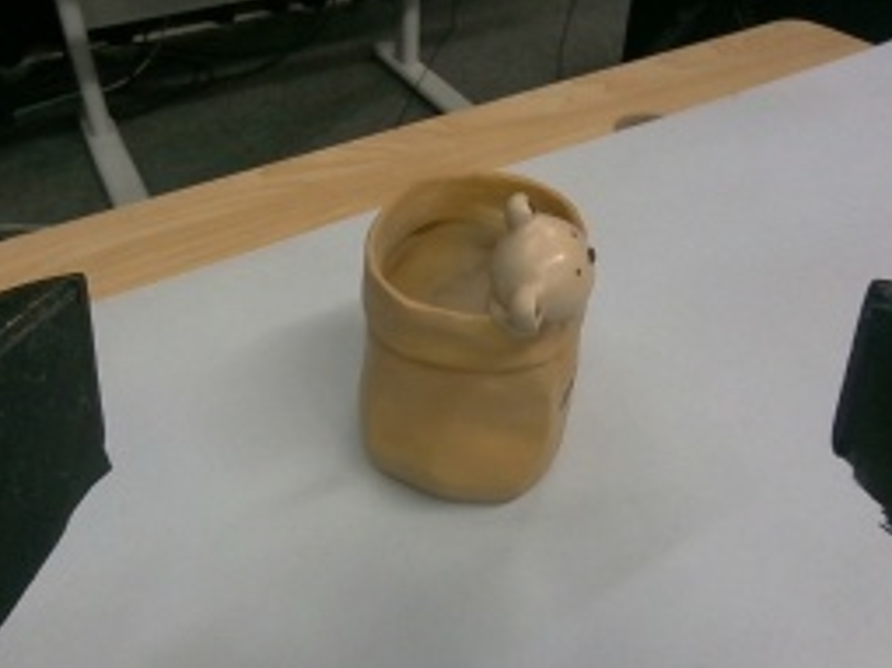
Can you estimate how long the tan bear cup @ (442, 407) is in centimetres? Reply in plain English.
Approximately 10.6 centimetres.
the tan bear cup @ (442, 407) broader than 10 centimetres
nope
